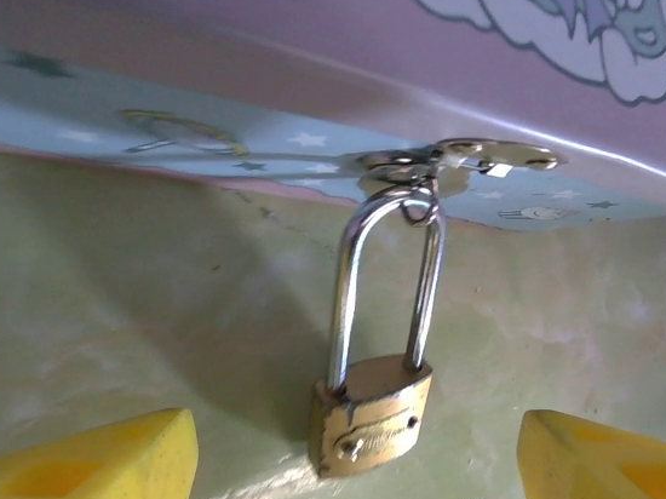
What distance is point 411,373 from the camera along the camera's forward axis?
0.378 ft

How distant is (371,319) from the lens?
0.13 metres

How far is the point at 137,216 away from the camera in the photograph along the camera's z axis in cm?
10.7

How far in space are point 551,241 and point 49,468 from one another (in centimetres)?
16.0

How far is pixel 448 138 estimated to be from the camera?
0.208 feet

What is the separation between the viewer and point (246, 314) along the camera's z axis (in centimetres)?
11.7

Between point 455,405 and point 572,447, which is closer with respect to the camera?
point 572,447

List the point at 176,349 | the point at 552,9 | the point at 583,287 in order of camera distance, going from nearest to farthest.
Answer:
the point at 552,9, the point at 176,349, the point at 583,287

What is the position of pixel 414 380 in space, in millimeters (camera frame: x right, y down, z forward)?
(20, 31, 113)

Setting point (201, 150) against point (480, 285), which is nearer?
point (201, 150)

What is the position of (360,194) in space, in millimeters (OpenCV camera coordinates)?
(6, -13, 111)

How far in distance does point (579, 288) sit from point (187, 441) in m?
0.15

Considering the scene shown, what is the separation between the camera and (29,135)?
0.08m

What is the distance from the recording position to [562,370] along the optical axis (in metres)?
0.17

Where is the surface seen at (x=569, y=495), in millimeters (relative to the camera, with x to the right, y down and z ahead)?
(37, 39, 73)

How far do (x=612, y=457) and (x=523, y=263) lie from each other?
0.10m

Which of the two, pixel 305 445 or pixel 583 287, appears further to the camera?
pixel 583 287

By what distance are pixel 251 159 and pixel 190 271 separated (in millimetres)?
36

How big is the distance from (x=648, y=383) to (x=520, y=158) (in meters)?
0.18

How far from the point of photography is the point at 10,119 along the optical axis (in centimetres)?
7.5

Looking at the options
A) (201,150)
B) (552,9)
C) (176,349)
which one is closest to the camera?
(552,9)

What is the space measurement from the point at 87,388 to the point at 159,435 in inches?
1.22

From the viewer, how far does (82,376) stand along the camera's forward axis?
0.10 m
